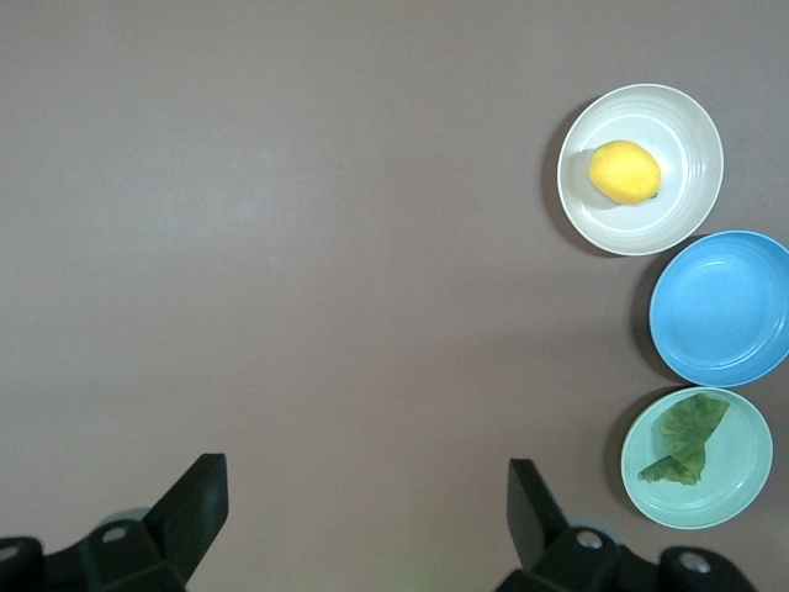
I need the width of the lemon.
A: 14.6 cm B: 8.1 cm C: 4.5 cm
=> B
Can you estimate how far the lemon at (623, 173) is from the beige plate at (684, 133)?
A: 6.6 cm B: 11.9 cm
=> B
